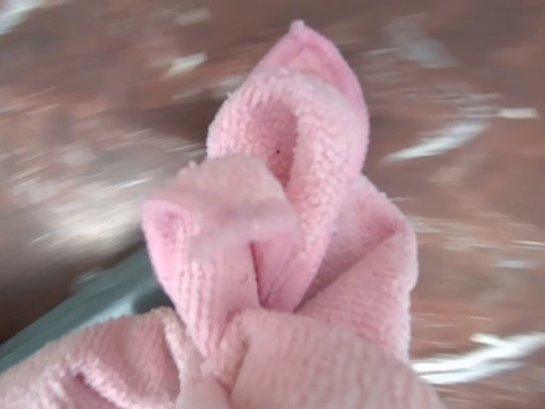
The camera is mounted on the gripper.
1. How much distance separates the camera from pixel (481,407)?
~19.9 cm
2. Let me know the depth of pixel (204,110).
~13.3 cm
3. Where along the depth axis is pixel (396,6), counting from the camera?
~12.4 cm
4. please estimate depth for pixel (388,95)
~13.5 cm
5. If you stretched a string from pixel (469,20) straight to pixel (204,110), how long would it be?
~9.7 cm
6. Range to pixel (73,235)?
~14.9 cm
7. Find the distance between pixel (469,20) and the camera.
~12.7 cm
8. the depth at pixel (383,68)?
~13.1 cm
